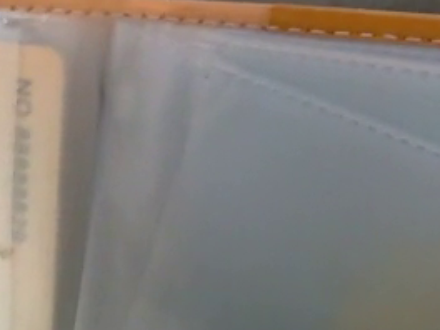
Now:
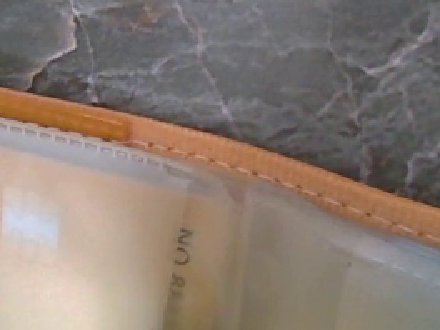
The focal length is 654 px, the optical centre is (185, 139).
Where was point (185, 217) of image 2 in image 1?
moved
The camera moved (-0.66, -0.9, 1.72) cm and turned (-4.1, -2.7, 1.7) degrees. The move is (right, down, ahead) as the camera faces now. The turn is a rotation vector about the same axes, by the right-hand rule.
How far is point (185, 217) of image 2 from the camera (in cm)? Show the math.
Match in image 1: it moved, so can't triangulate
Depth ≈ 8.4 cm
